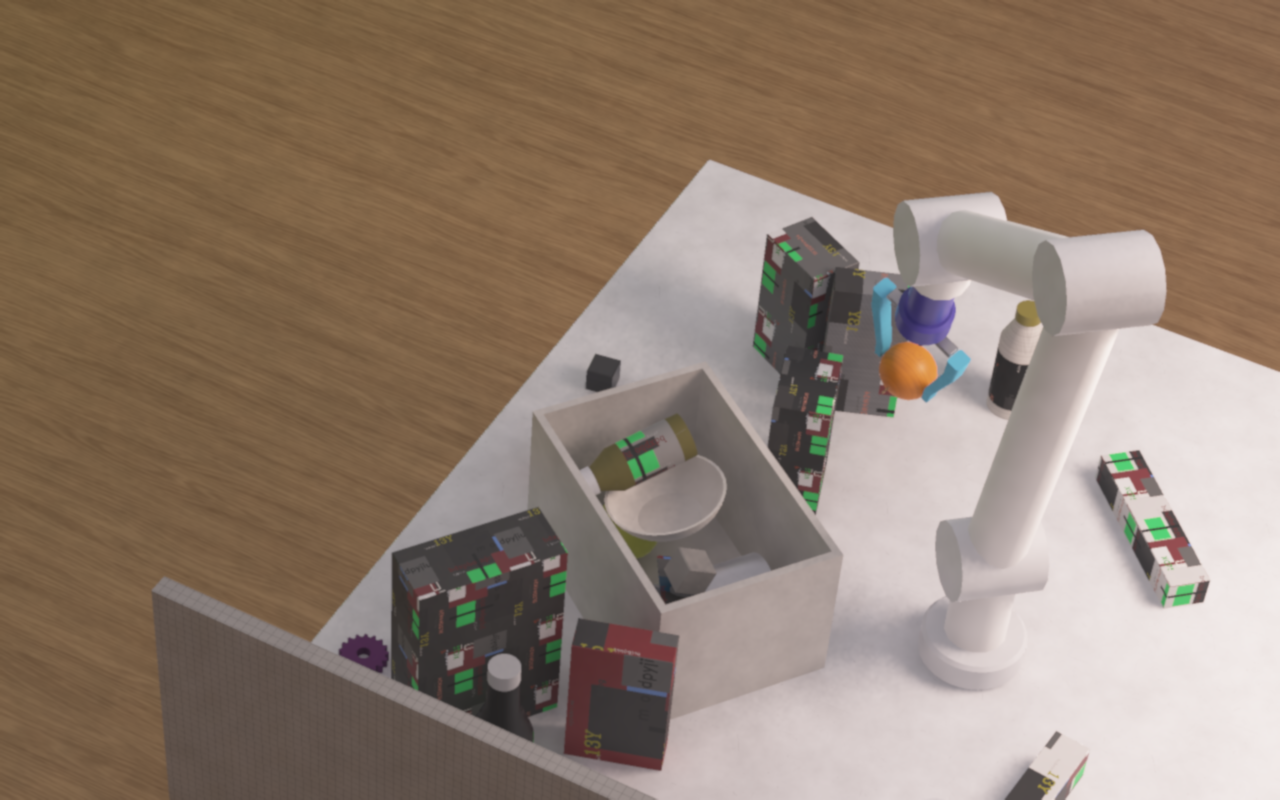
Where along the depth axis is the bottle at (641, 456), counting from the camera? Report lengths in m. approx. 2.80 metres
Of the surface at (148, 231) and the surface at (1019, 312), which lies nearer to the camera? the surface at (1019, 312)
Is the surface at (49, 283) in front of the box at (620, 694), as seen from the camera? nope
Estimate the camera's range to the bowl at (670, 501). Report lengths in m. approx. 2.85 metres
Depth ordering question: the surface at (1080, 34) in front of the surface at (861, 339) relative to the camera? nope
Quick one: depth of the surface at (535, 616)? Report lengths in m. approx. 2.64 metres
